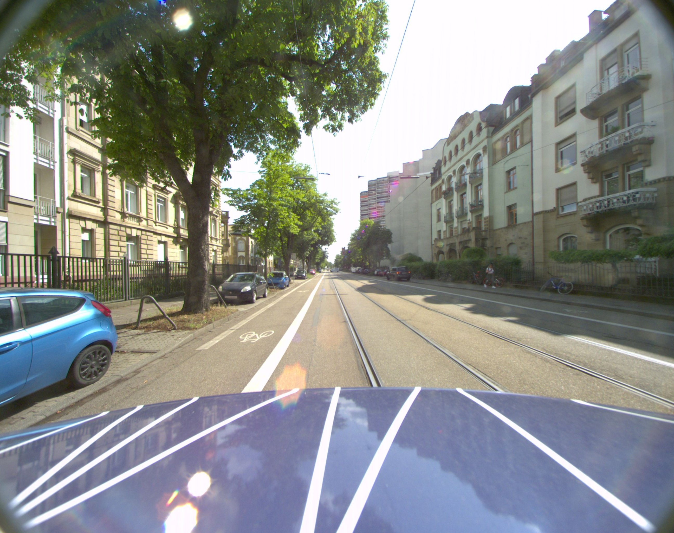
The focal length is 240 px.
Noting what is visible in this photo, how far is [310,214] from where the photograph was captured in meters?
23.4

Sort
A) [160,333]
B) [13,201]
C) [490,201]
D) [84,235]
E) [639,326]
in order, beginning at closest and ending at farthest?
[160,333], [639,326], [13,201], [84,235], [490,201]

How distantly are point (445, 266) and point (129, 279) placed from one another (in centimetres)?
2360

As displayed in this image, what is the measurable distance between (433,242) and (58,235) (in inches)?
1619

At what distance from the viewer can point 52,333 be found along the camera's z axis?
308cm

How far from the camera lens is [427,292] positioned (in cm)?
1538

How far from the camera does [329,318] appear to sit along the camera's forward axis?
26.1 ft

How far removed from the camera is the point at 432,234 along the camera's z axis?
39.8m

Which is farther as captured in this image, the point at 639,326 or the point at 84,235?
the point at 84,235

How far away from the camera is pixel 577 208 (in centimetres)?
1672

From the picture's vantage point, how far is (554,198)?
18460 mm

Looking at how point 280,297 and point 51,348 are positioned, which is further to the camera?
point 280,297

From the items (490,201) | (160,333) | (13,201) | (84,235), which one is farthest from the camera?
(490,201)

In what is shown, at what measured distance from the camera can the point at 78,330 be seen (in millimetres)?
3356

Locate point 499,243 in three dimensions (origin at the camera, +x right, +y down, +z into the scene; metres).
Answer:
(16.58, -2.57, 24.27)

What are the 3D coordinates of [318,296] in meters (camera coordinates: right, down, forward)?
(-1.16, 1.63, 14.04)

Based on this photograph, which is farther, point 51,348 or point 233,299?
point 233,299

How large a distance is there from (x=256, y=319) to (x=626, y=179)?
71.2 ft

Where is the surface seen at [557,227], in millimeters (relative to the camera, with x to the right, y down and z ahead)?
(16912, -3209, 18278)

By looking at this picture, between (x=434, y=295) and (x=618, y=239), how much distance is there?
41.3ft

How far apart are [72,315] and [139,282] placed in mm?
9630

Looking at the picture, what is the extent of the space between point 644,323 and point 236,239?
44828 millimetres

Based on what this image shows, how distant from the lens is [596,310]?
27.9ft
